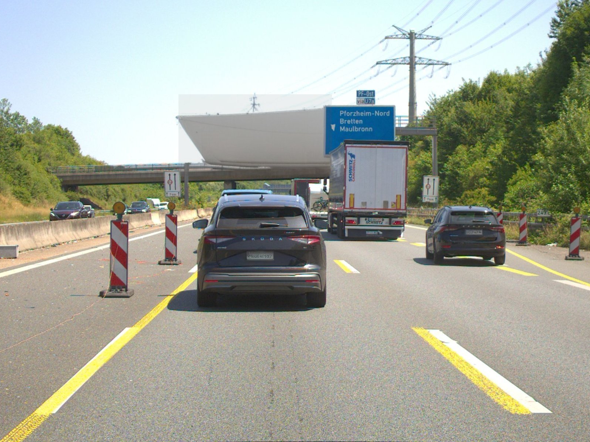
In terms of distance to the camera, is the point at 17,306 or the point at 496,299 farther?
the point at 496,299

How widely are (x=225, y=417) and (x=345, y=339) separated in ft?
16.6

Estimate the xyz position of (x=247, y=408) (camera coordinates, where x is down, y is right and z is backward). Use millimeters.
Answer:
(1354, -346, -9192)

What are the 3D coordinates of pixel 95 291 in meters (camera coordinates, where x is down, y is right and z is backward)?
(1.14, -3.23, -20.49)

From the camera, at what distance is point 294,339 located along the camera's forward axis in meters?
13.8

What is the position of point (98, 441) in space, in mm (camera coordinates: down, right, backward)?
(1389, -1245, -8030)

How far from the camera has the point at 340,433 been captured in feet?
27.3

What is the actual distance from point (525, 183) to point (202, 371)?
62.9m

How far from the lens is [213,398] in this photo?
380 inches

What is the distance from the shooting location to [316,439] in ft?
26.6

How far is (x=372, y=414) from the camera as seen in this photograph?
9.08m

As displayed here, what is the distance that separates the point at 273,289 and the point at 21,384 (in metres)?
6.81

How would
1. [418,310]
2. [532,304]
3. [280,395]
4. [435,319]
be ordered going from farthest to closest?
[532,304] > [418,310] > [435,319] > [280,395]

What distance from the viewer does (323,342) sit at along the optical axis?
535 inches

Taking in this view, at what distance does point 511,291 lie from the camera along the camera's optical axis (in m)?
21.8

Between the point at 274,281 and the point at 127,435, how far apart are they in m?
8.42

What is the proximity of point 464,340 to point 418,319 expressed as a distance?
2.38 m

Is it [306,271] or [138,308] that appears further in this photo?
[138,308]

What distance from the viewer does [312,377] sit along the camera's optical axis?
10.9 meters

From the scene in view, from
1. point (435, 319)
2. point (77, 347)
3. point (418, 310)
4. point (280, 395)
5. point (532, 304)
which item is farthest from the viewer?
point (532, 304)

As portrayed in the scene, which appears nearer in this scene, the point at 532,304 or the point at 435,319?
the point at 435,319

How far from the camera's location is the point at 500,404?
31.1 ft

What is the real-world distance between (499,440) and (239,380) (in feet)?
10.5
